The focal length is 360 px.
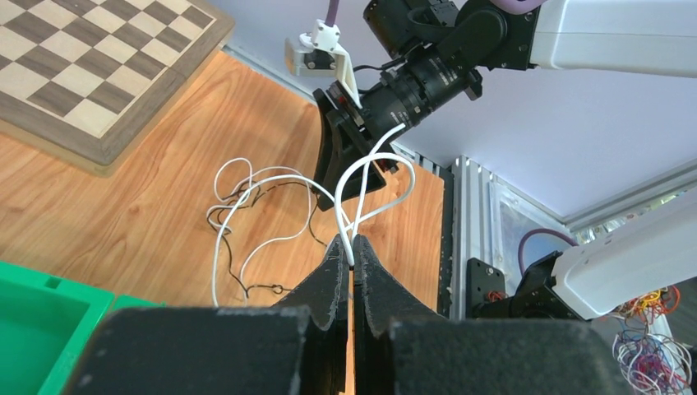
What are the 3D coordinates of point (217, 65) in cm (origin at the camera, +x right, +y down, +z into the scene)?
(-18.3, -18.0, 47.1)

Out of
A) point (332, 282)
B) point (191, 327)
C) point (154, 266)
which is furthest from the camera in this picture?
point (154, 266)

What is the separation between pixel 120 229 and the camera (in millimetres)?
325

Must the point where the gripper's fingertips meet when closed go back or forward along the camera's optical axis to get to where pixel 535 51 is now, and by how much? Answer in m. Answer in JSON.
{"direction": "forward", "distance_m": 0.125}

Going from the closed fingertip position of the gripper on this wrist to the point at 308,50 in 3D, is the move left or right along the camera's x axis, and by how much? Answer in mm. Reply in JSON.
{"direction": "left", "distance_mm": 37}

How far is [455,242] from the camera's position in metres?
0.563

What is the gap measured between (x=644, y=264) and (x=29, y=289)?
1.544 ft

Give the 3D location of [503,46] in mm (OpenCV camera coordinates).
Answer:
(120, -125, 285)

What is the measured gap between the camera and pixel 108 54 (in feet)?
1.211

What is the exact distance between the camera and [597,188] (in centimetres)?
66.6

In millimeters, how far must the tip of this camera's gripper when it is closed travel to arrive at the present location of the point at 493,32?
222

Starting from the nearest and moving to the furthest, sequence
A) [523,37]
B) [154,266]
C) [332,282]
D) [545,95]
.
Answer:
[332,282] < [523,37] < [154,266] < [545,95]

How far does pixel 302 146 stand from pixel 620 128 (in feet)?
1.660

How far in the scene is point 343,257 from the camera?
4.55 inches

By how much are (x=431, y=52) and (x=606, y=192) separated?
0.550 metres

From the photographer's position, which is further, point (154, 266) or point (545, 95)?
point (545, 95)

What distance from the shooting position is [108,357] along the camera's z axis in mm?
31

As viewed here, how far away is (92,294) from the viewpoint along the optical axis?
228 millimetres

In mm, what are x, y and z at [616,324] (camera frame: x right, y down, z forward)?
(476, 225, 638)

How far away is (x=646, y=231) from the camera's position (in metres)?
0.309

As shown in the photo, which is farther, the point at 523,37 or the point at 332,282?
the point at 523,37

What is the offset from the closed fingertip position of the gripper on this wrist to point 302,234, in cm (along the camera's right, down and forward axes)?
(-6.1, 2.2, 27.0)

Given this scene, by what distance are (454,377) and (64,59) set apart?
1.495 feet

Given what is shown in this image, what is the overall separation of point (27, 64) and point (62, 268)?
0.195 meters

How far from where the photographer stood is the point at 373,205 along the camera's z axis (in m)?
0.497

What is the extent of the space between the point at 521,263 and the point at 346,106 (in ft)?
1.459

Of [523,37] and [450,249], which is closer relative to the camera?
[523,37]
